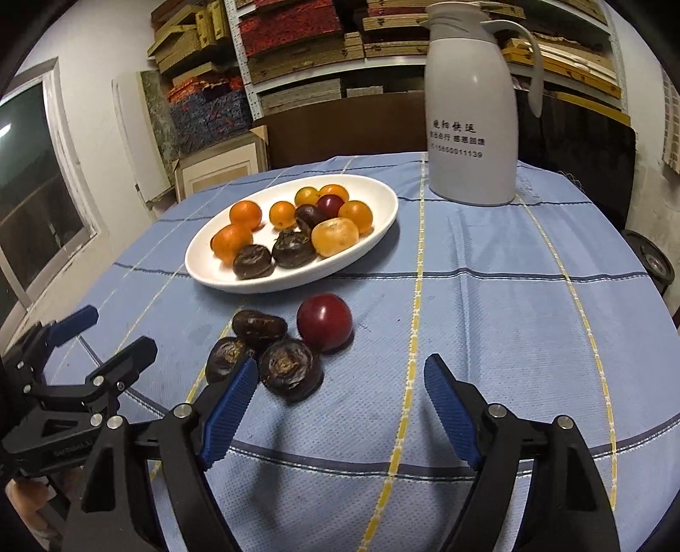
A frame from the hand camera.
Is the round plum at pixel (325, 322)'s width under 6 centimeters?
yes
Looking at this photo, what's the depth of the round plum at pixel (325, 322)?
16.6 centimeters
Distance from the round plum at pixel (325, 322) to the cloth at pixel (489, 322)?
12.2 centimeters
